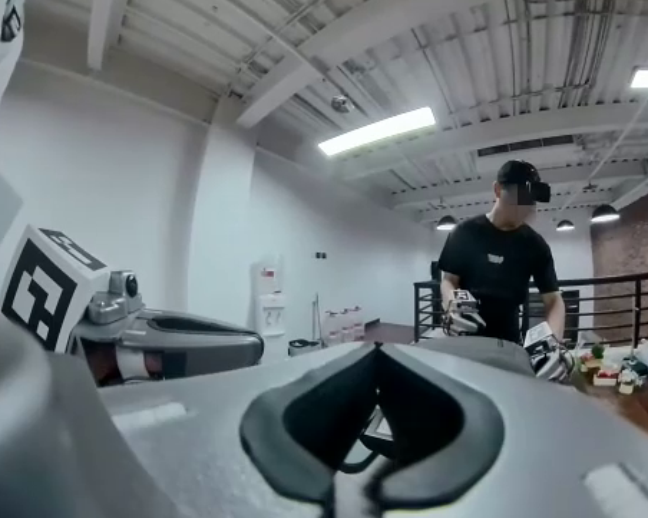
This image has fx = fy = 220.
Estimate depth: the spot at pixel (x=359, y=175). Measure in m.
3.262 m.

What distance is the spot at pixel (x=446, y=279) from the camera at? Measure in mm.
898 mm.

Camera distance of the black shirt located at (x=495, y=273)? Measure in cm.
72.7 cm.

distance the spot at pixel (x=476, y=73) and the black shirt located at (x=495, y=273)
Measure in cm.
201.6 cm.

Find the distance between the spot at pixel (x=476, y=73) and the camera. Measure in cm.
126.8 cm.

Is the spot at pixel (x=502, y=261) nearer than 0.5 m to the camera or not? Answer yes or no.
No.

